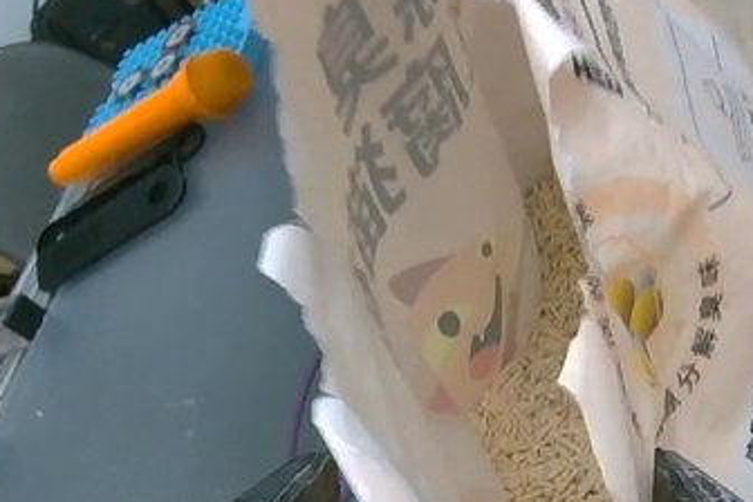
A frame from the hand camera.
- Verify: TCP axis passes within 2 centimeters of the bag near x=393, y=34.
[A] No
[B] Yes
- [A]
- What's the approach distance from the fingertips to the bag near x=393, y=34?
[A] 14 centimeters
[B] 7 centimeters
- [B]
